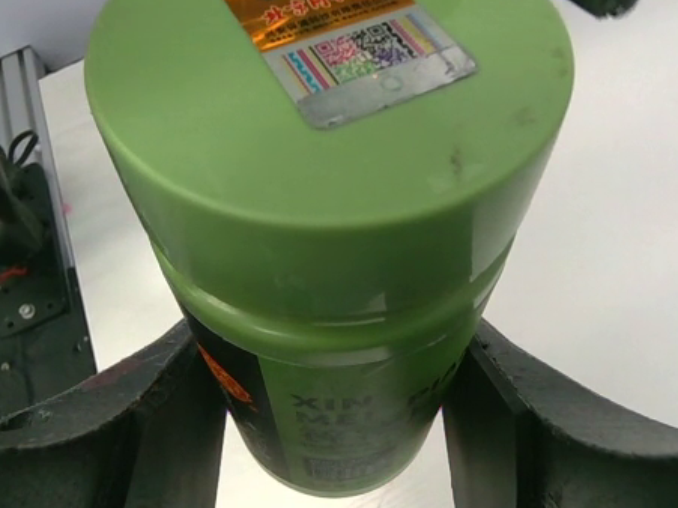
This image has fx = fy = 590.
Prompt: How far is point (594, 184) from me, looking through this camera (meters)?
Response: approx. 0.518 meters

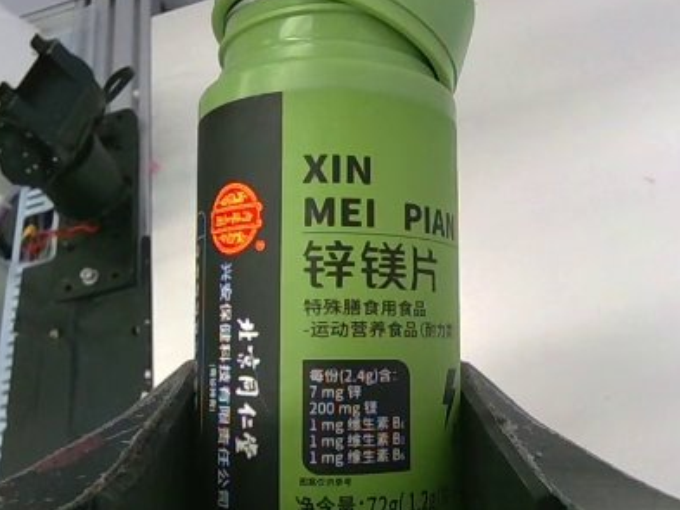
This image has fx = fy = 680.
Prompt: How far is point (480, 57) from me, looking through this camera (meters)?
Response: approx. 0.592 meters

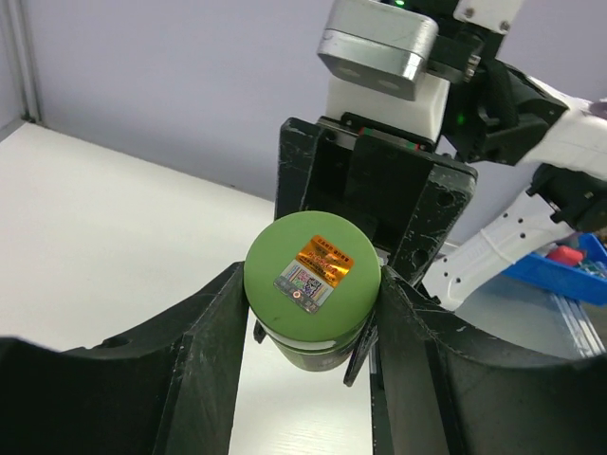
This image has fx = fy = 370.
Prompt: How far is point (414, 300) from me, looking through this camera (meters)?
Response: approx. 0.104 meters

